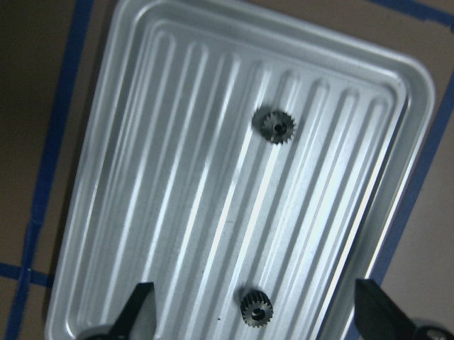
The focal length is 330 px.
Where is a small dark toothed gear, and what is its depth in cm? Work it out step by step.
Location: (256, 306)
Edge pixels: (252, 291), (261, 326)
Size in pixels = √((261 - 252)² + (326 - 291)²) = 36 px
True size ≈ 2.4 cm
Distance from the camera = focal length · true size / size in pixels = 330 · 2.4 / 36 = 22.0 cm
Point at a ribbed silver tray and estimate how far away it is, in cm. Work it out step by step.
Location: (189, 205)
Edge pixels: (81, 156), (388, 226)
Size in pixels = √((388 - 81)² + (226 - 156)²) = 315 px
True size ≈ 20.8 cm
Distance from the camera = focal length · true size / size in pixels = 330 · 20.8 / 315 = 21.8 cm
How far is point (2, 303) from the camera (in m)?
0.225
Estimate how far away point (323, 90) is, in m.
0.209
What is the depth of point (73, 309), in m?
0.228
